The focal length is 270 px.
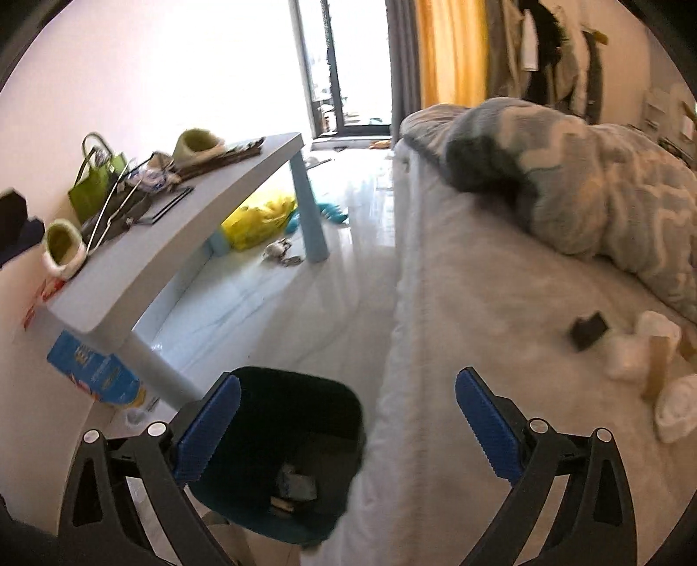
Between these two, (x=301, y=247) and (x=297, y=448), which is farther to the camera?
(x=301, y=247)

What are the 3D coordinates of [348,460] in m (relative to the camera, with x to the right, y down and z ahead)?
(0.001, 0.362, 0.464)

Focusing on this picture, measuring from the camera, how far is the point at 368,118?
6.494 ft

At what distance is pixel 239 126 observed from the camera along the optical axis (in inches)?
45.38

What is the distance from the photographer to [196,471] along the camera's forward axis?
0.193ft

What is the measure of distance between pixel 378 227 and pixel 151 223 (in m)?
0.858

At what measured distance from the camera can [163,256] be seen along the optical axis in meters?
0.307

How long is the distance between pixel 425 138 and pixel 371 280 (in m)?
0.517

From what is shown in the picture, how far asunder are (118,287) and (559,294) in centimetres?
49.8

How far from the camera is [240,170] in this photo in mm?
483

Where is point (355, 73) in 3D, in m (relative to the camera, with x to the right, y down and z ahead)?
(0.058, -1.687, 1.672)

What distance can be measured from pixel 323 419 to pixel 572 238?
0.482 m

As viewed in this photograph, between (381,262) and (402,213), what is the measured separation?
35.2 centimetres

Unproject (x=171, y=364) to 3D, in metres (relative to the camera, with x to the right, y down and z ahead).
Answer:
(-0.566, 0.255, 0.696)

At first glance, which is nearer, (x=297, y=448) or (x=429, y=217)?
(x=429, y=217)

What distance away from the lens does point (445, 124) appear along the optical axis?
41.9 cm

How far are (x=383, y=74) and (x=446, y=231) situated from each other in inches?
82.58

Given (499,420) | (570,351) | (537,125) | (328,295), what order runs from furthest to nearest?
(328,295) > (537,125) > (570,351) > (499,420)

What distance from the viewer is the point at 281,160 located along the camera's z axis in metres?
0.581

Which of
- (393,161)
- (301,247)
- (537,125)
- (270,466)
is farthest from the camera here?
(393,161)

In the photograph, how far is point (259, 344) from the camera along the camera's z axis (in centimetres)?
73.2

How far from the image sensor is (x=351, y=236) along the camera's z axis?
105.4 centimetres

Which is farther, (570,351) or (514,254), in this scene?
(514,254)
